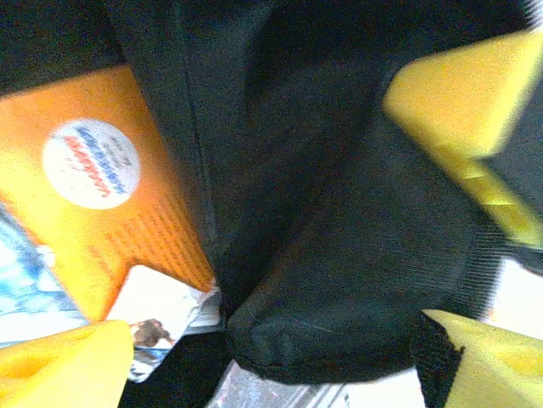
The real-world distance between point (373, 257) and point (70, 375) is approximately 10.1 centimeters.
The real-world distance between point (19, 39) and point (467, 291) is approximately 22.3 centimeters.
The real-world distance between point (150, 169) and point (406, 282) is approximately 15.3 centimeters.
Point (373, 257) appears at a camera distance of 12.7 centimeters.
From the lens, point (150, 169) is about 20.0 centimeters away.
